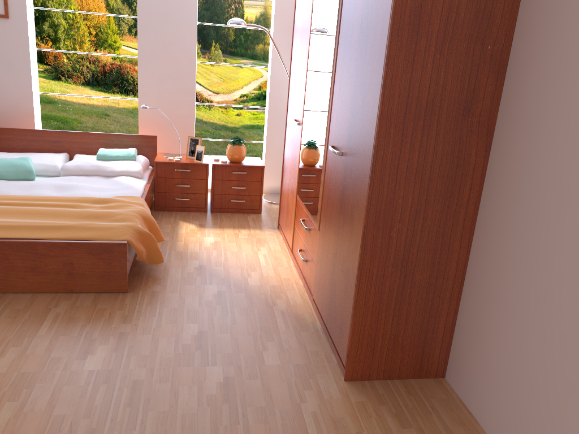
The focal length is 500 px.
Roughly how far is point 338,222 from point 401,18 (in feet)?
3.09

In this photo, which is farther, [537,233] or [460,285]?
[460,285]

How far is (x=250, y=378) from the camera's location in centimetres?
212

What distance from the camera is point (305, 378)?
2.15 meters

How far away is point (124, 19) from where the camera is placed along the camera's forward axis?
20.4 feet

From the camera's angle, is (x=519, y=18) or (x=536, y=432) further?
(x=519, y=18)

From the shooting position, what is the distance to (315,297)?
2.72 m

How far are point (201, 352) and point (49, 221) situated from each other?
123 cm

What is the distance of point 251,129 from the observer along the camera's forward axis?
22.0ft

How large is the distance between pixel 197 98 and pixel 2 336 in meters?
4.83

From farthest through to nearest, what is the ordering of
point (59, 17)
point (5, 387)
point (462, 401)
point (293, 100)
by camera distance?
point (59, 17), point (293, 100), point (462, 401), point (5, 387)

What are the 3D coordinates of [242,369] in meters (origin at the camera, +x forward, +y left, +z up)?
(2.18, 0.20, -0.66)

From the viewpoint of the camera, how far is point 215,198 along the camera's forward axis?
425cm

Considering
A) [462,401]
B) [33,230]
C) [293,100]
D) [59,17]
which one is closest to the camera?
[462,401]

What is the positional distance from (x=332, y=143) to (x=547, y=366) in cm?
135

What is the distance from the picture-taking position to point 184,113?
467 centimetres

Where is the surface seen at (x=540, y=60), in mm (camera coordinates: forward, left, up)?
(1661, -831, 520)

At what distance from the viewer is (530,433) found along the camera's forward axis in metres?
1.66

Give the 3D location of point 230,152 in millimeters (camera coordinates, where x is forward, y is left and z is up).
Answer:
(4199, 490, 542)

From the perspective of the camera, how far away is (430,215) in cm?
197

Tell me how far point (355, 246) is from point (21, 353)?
4.94ft

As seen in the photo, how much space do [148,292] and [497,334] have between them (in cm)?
182

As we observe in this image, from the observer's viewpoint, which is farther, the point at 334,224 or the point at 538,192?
the point at 334,224
